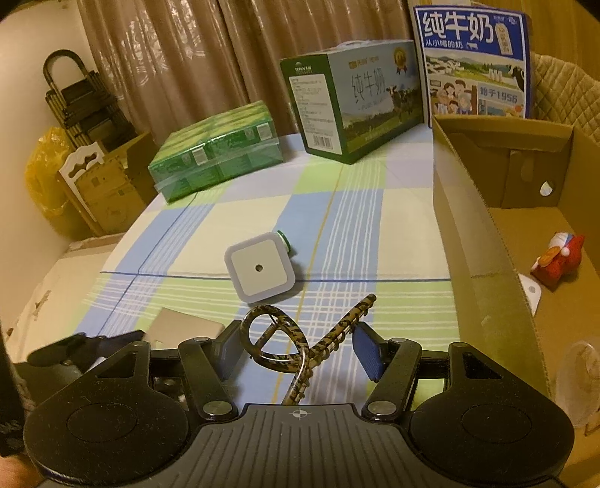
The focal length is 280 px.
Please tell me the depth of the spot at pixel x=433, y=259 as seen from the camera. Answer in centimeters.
28.1 centimeters.
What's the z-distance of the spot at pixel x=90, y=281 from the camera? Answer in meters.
0.935 meters.
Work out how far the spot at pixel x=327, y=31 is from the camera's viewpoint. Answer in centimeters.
99.7 centimeters.
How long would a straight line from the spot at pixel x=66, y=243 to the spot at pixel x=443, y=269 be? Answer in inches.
72.4 inches.
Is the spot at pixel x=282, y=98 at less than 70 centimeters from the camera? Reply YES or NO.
NO.
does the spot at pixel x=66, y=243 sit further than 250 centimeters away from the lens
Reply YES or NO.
NO.
